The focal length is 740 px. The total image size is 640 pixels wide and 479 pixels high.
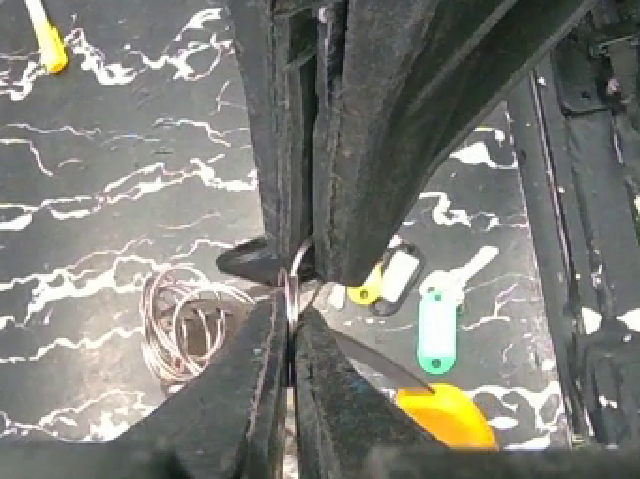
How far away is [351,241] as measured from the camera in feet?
0.437

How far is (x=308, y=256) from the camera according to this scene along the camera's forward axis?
14.5cm

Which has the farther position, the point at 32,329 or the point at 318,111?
the point at 32,329

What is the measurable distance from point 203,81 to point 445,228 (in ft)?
0.636

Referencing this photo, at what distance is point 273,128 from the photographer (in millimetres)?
128

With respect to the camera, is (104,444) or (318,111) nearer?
(104,444)

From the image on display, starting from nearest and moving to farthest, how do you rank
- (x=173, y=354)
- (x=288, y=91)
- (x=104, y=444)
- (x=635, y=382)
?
(x=104, y=444) < (x=288, y=91) < (x=635, y=382) < (x=173, y=354)

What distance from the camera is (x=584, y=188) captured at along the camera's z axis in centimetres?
45.3

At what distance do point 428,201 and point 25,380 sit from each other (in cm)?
28.5

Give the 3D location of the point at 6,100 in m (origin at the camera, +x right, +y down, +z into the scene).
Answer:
(-0.228, -0.101, 0.525)

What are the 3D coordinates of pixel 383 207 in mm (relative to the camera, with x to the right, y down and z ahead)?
(12, -6, 135)

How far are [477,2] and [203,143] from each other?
15.27 inches

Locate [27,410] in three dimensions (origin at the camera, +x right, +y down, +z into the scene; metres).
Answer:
(-0.189, 0.110, 0.469)

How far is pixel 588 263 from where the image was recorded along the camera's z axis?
17.44 inches

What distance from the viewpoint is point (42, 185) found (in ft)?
1.656

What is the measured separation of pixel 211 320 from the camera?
463 mm

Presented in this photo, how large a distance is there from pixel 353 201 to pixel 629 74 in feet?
1.262

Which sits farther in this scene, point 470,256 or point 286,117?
point 470,256

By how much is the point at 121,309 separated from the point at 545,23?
388mm

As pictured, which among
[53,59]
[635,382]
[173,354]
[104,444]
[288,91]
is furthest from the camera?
[53,59]

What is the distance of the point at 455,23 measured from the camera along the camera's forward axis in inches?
4.83

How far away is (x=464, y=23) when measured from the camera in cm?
12.3

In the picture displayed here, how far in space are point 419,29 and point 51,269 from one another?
0.435m
